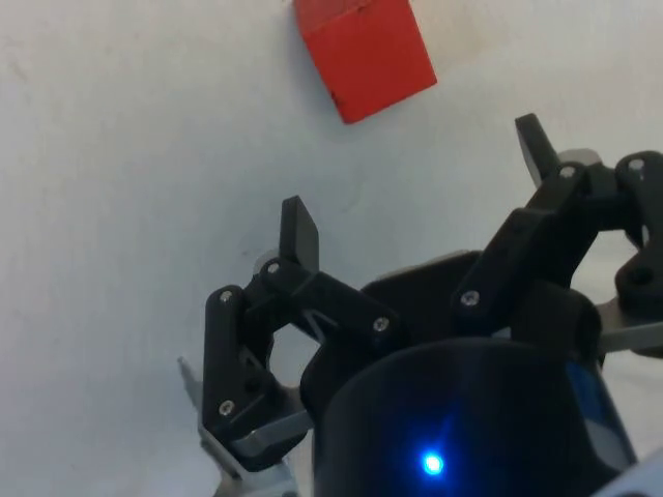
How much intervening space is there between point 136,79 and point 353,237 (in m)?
0.161

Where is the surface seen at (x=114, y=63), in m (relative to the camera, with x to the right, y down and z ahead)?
(-0.110, -0.099, 0.320)

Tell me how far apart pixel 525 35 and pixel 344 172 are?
0.403 feet

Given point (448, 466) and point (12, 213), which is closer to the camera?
point (448, 466)

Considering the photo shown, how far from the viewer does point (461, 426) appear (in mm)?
108

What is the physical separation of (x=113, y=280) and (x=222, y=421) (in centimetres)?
28.4

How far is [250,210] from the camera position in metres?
0.384

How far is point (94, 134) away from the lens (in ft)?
1.122

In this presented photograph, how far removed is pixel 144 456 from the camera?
0.520 m

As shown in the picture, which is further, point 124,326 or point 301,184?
point 124,326

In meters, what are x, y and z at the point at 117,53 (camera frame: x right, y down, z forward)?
(-0.108, -0.103, 0.317)

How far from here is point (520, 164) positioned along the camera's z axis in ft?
1.271

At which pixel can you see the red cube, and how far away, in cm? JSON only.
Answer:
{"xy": [363, 54], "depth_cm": 28.3}

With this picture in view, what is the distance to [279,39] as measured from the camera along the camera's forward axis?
0.323m

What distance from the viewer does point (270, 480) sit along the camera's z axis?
511 millimetres

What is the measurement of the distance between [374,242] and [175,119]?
147mm

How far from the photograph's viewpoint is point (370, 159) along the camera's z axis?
1.224ft
